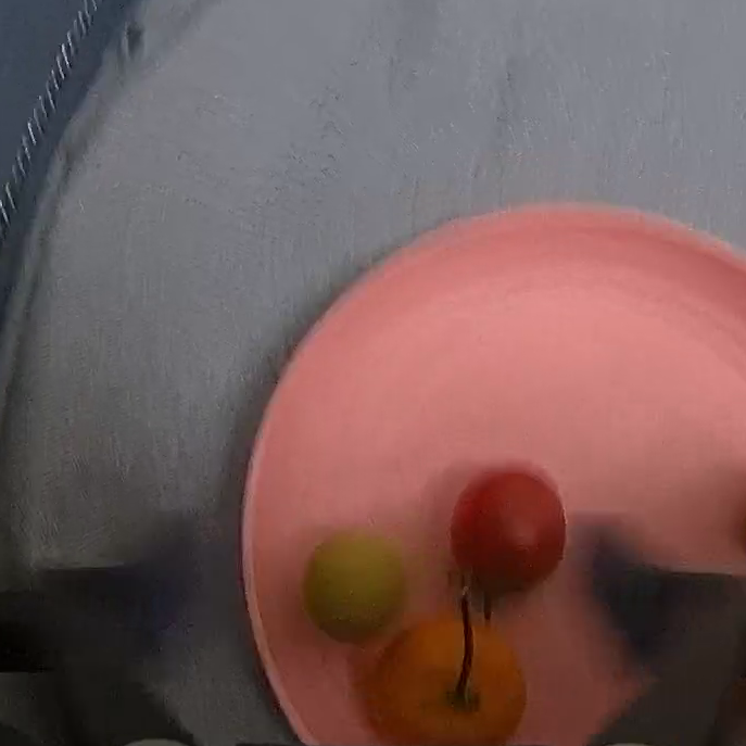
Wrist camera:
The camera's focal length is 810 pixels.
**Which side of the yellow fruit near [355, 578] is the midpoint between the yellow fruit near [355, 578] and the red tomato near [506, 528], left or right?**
right

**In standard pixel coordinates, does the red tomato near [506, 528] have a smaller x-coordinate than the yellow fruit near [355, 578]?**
no

